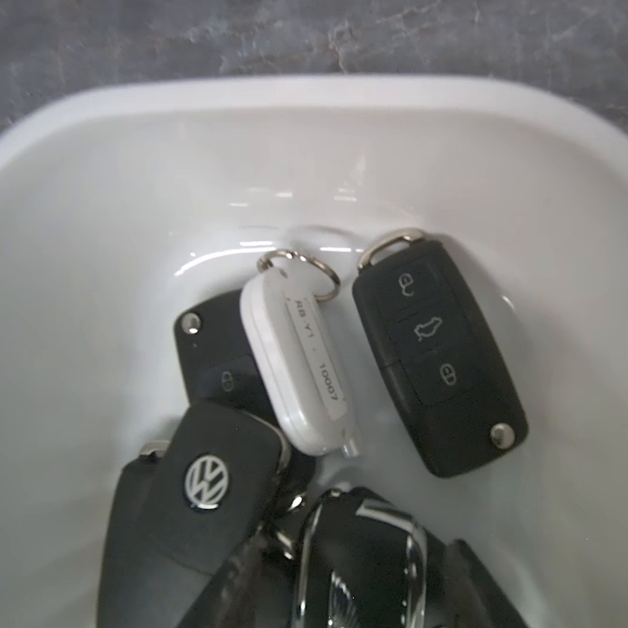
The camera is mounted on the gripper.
Q1. right or left: to end up in the horizontal centre of the frame, which way does the keys move?
A1. left

Q2. Which horizontal direction in the frame leads the white tag to the keys?
A2. right

Q3. Is the measured width of one of the keys above 2 centimetres? Answer yes or no.
A3. Yes.

